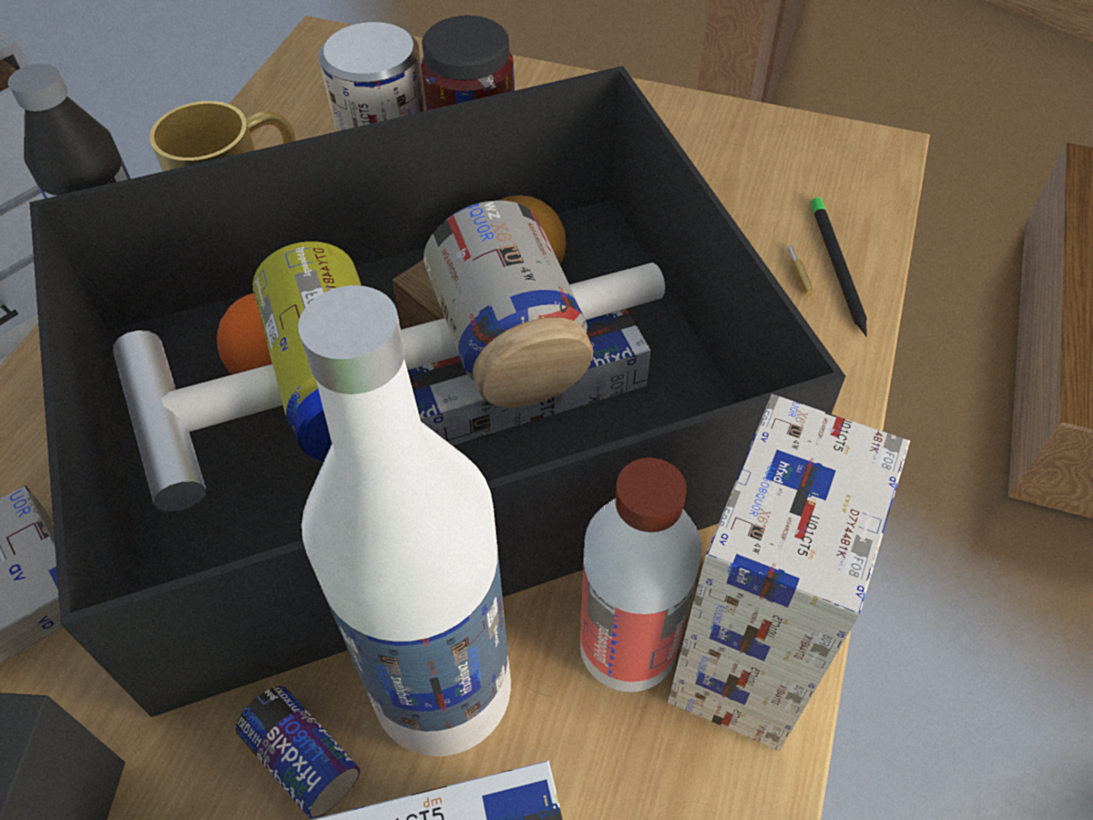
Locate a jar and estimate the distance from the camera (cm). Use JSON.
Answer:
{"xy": [507, 304], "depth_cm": 54.2}

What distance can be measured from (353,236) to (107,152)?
16.9 centimetres

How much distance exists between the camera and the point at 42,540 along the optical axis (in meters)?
0.559

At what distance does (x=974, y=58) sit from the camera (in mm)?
2467

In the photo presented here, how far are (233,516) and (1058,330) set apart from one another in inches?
59.30

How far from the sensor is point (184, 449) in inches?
20.50

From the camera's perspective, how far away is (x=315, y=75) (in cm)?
87.9

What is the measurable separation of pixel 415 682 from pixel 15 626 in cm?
25.6

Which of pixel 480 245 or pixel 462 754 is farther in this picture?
pixel 480 245

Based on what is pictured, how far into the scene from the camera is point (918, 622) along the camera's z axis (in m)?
1.546

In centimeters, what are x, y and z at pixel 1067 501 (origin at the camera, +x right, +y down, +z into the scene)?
(88.6, 15.5, 164.0)

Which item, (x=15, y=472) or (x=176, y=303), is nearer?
(x=15, y=472)

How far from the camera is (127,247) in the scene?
25.36 inches

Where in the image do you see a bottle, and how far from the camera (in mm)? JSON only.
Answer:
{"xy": [402, 538], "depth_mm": 349}

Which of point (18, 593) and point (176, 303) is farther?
point (176, 303)

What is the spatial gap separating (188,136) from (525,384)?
359mm

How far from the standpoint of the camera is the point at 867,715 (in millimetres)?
1457

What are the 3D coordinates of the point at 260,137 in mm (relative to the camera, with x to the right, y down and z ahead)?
(-245, -234, 826)

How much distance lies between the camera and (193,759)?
51.2cm
